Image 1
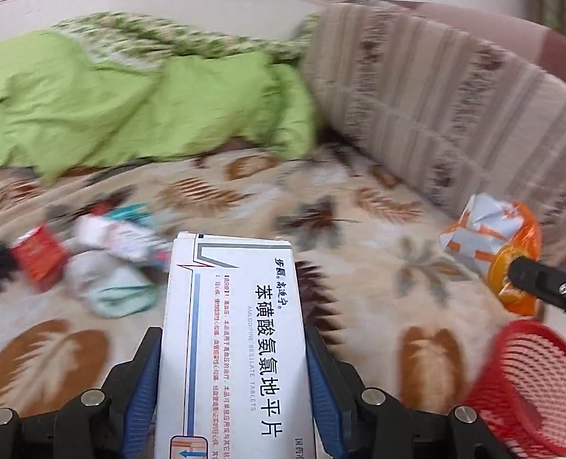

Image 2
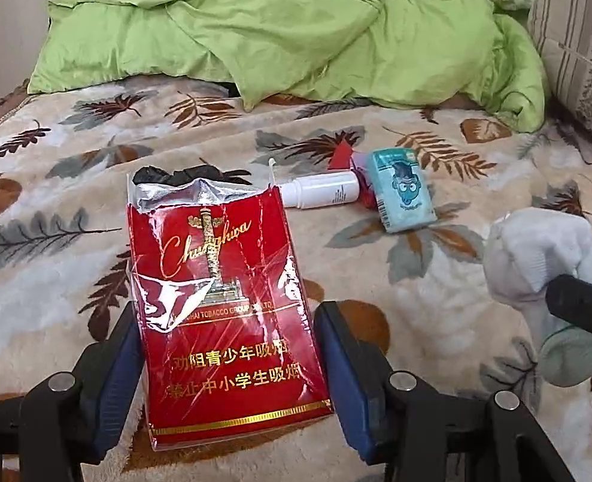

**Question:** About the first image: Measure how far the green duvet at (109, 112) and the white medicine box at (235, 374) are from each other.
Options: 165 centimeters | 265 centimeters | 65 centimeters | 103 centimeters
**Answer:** 65 centimeters

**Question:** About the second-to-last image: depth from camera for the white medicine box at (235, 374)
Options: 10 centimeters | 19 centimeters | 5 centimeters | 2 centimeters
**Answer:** 10 centimeters

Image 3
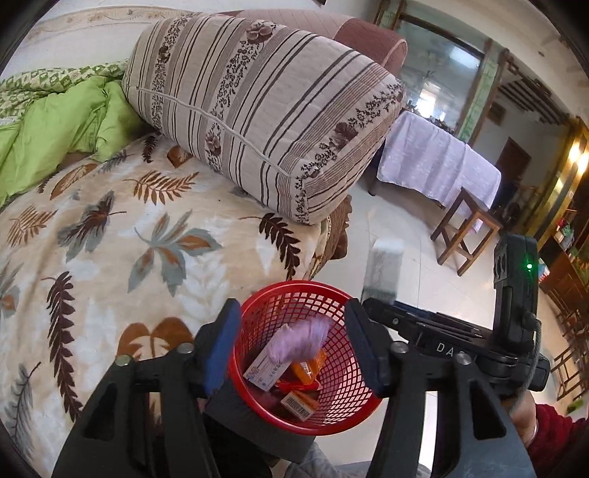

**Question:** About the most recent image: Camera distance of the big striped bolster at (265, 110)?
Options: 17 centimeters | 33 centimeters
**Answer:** 33 centimeters

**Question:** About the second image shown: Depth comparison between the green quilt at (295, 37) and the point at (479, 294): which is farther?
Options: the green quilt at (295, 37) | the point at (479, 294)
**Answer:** the green quilt at (295, 37)

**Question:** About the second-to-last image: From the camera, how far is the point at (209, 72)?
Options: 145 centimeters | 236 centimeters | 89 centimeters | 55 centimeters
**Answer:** 55 centimeters

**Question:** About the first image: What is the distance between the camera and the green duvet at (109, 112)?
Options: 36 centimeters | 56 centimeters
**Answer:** 56 centimeters

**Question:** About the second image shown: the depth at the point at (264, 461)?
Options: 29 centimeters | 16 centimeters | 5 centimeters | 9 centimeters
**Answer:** 16 centimeters

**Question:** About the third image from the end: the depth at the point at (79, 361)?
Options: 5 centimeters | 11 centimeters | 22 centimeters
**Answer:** 22 centimeters

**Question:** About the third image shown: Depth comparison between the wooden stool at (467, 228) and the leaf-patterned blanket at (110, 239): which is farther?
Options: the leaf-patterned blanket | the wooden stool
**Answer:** the wooden stool

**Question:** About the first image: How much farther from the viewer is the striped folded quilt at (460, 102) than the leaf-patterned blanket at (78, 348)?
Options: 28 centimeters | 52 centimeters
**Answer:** 28 centimeters

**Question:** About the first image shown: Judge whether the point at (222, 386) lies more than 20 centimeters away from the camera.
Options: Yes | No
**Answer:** No

